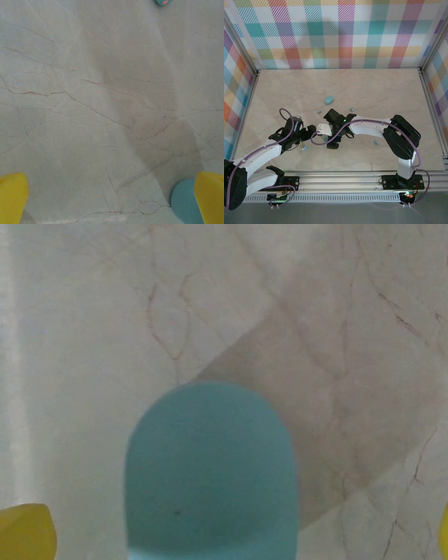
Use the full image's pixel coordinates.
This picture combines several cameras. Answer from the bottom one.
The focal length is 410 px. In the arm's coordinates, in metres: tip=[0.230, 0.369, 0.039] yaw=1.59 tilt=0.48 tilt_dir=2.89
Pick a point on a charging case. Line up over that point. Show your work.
Charging case: at (211, 498)
Going straight down, the gripper lands at: (245, 523)
Error right in the picture ≈ -0.008 m
Error up in the picture ≈ 0.005 m
Picture right, in the arm's axes = (cos(yaw), sin(yaw)) = (cos(1.59), sin(1.59)) = (-0.019, 1.000)
Picture up, in the arm's axes = (-sin(yaw), cos(yaw)) = (-1.000, -0.019)
Move = error right * picture right + error up * picture up = -0.008 * (-0.019, 1.000) + 0.005 * (-1.000, -0.019) = (-0.005, -0.008) m
Goal = tip + move = (0.230, 0.369) + (-0.005, -0.008) = (0.225, 0.361) m
Distance to move = sqrt((-0.005)^2 + (-0.008)^2) = 0.009 m
Lined up to begin with (within 0.02 m)? 0.009 < 0.02, so yes
